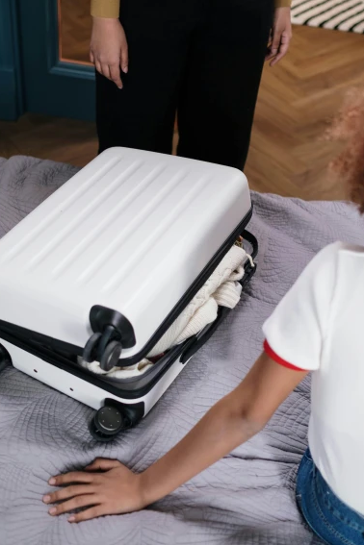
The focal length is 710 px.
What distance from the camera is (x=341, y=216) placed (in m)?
1.55

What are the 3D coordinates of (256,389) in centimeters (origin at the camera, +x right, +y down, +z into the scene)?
(8, 12, 74)

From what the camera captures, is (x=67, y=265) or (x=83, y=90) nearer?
(x=67, y=265)

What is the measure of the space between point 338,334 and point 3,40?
5.86 ft

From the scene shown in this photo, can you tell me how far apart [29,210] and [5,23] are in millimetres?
883

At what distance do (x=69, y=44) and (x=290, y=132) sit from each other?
0.78 meters

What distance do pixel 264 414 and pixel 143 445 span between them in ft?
1.21

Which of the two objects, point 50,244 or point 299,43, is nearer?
point 50,244

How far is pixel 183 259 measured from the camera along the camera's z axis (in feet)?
3.56

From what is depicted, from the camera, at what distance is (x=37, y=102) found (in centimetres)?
233

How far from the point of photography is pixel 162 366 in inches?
43.0

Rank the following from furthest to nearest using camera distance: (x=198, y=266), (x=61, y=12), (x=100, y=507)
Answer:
(x=61, y=12), (x=198, y=266), (x=100, y=507)

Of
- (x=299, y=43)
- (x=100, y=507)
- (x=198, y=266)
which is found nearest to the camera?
(x=100, y=507)

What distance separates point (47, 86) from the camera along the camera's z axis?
7.48ft

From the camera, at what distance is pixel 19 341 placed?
1106mm

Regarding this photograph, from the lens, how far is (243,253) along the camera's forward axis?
1.29 m

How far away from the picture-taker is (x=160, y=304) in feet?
3.42

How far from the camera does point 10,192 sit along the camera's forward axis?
152 centimetres

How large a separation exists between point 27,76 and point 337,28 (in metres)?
1.42

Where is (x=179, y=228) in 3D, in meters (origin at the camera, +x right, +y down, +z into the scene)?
(0.00, -0.07, 1.13)

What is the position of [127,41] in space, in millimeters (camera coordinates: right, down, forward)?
(-108, -460, 1401)

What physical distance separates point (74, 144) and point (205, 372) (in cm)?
125

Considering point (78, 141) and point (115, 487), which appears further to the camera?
point (78, 141)
